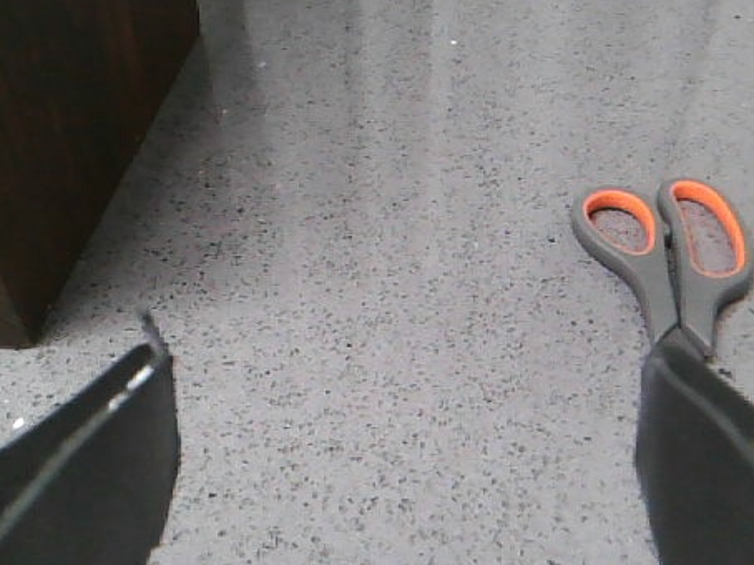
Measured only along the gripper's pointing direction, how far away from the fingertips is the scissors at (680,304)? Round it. Roughly 0.20 m ahead of the tips.
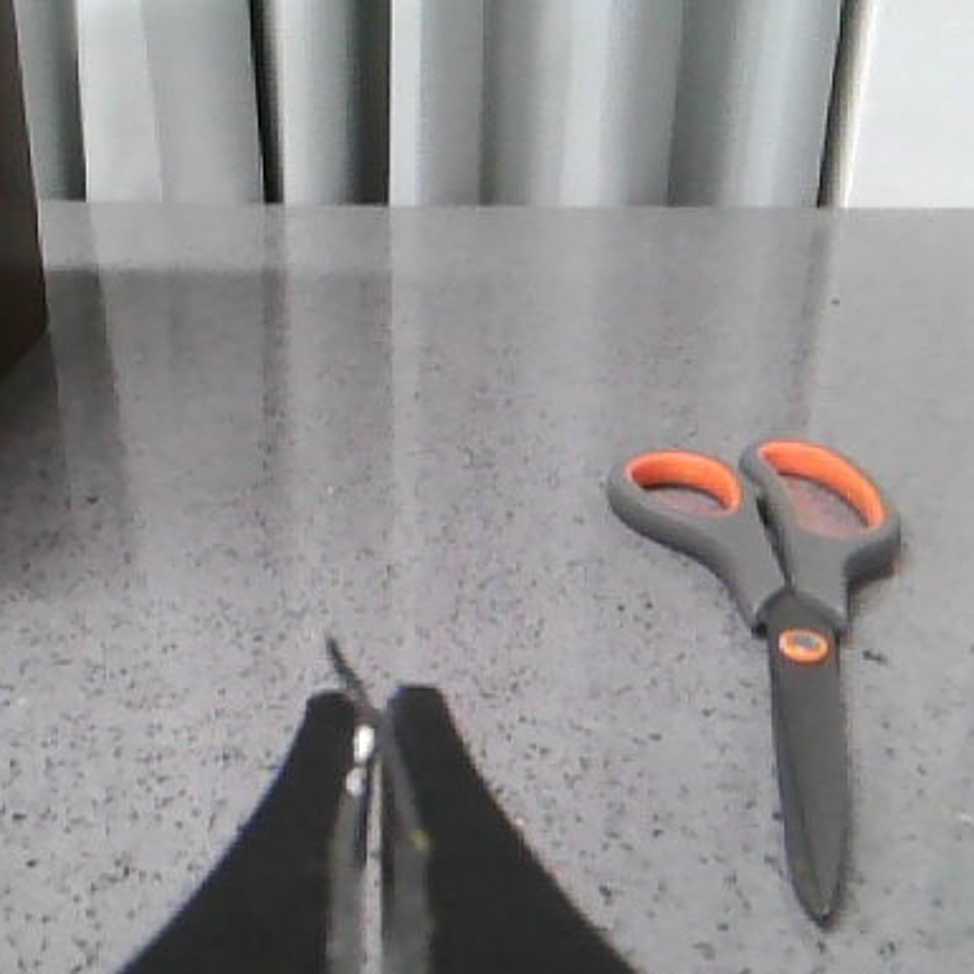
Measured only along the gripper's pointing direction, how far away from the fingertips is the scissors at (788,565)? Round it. Roughly 0.19 m ahead of the tips.
